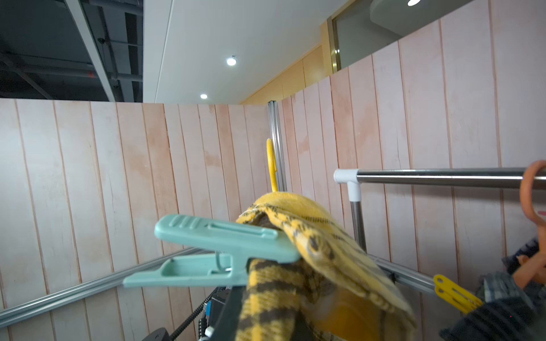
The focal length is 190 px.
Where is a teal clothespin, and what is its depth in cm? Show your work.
Location: (247, 242)
Opposite edges: (211, 219), (212, 286)
Span in pixels = √((212 − 211)² + (286 − 219)²) = 67 px
Physical span ≈ 2.6 cm
Depth = focal length × physical span ÷ span in pixels = 190 × 2.6 ÷ 67 = 7.4 cm
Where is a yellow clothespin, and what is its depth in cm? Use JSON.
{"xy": [448, 290], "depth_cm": 19.8}
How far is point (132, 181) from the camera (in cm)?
62.9
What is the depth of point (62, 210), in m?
0.54
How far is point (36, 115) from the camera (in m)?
0.52
